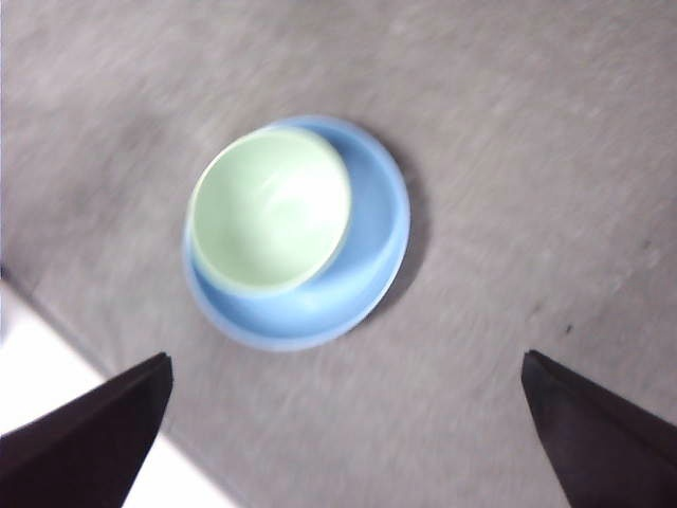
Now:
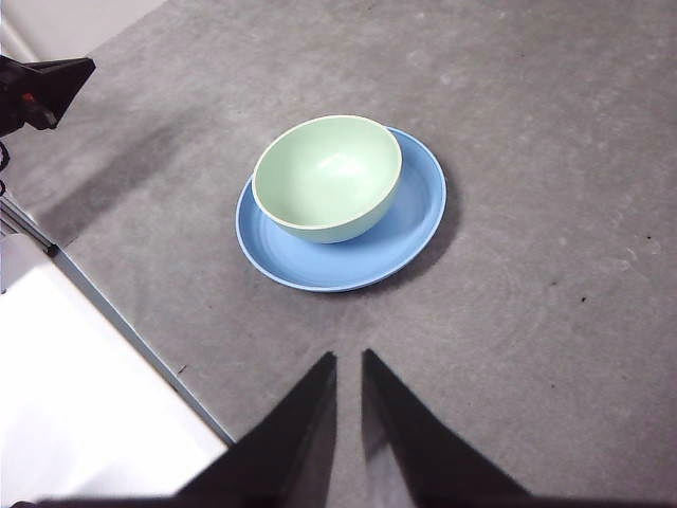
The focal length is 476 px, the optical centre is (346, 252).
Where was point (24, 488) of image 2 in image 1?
out of view
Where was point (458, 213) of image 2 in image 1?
[427, 223]
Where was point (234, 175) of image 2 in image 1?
[179, 186]
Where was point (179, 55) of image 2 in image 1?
[88, 19]
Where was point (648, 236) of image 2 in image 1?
[647, 242]
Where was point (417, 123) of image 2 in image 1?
[371, 98]
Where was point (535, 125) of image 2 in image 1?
[514, 88]
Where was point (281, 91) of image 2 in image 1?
[212, 62]
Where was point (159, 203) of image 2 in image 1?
[109, 233]
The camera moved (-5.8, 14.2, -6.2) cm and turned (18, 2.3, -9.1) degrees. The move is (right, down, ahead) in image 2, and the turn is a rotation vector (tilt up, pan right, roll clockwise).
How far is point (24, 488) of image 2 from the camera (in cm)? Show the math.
Same point in image 1: out of view, so can't triangulate
Estimated depth ≈ 37.0 cm
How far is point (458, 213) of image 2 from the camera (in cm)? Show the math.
Same point in image 1: (427, 223)
Lens distortion: small
Without the rotation = (427, 223) rotated by (-18, -2.3, 9.1) degrees = (401, 387)
Shift in y = 387 - 213 = 174 px
Pixels from centre = 387 - 252 = 135 px
Depth = (focal length * move down - pixels from centre * move ahead) / shift = (476 * 14.2 - 135 * (-6.2)) / 174 = (6759.2 - (-837)) / 174 = 7596.2 / 174 = 43.7 cm
